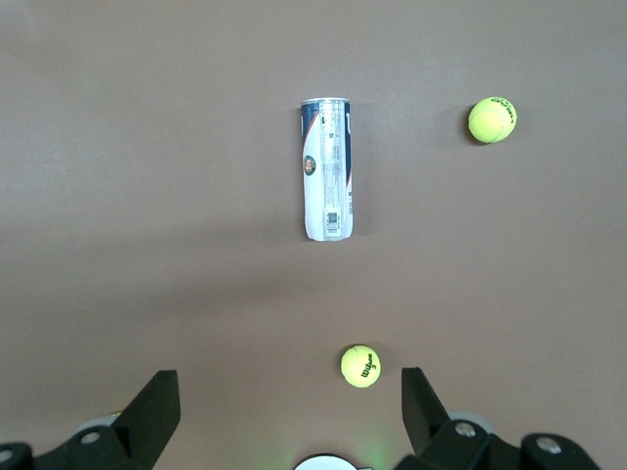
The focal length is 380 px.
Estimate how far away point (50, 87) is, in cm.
60.0
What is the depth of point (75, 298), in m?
0.674
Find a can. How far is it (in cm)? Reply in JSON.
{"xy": [325, 117], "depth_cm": 54.6}
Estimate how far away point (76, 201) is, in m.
0.638
